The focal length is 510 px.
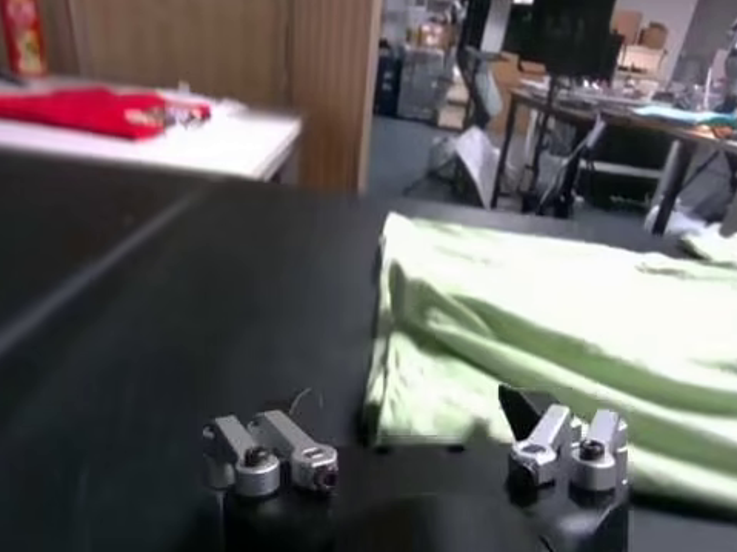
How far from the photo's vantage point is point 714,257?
0.508m

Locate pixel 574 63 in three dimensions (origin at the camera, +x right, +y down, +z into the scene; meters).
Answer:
(0.834, -0.856, 2.001)

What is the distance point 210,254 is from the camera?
0.399m

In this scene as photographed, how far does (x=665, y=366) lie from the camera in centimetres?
28.0

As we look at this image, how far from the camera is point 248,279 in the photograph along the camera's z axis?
370 mm

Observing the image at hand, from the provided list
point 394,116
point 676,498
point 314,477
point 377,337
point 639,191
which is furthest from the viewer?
point 394,116

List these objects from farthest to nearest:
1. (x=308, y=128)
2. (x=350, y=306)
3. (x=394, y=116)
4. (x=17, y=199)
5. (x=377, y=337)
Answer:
(x=394, y=116) > (x=308, y=128) > (x=17, y=199) > (x=350, y=306) > (x=377, y=337)

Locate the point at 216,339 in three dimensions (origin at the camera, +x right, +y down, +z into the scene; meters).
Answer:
(-0.089, 0.037, 0.299)

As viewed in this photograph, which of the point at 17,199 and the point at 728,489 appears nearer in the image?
the point at 728,489

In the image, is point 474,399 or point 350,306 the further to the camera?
point 350,306

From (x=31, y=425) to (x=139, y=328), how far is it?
3.28 inches

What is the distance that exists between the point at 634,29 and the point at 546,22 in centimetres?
554.4

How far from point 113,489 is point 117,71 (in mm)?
1299

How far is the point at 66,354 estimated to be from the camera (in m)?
0.271

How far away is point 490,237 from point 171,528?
0.371m

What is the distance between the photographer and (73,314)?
30.5 centimetres

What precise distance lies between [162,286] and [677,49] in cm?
839.9

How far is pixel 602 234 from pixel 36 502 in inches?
21.43

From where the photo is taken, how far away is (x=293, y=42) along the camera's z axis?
4.180 feet

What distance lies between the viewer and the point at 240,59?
128.9cm

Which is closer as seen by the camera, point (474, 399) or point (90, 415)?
point (90, 415)

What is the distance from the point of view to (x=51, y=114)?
69.4 cm

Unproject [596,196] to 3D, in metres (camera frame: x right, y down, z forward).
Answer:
(1.778, -0.623, 3.861)
